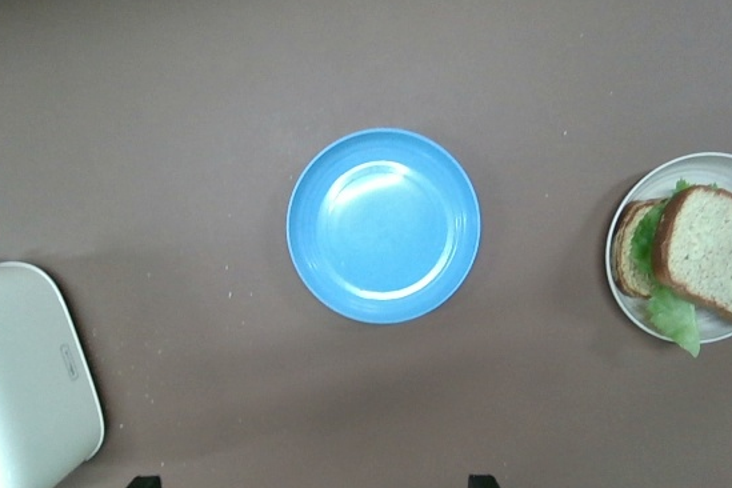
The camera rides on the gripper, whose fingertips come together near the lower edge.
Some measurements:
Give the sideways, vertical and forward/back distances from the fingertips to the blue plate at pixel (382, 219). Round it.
right: 0.04 meters, up: 0.10 meters and forward: 0.39 meters

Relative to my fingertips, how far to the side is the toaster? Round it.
left: 0.28 meters

